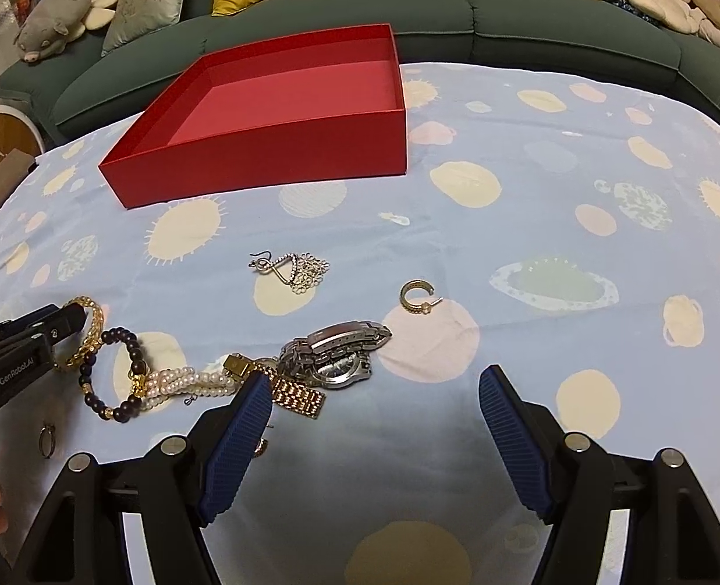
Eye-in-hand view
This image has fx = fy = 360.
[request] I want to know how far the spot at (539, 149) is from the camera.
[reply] 23.5 centimeters
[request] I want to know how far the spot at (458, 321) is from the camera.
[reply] 16.5 centimeters
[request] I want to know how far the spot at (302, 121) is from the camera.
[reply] 19.7 centimeters
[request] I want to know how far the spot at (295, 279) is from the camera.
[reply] 19.1 centimeters
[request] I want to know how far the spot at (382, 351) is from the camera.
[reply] 16.2 centimeters
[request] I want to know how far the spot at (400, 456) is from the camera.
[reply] 13.4 centimeters
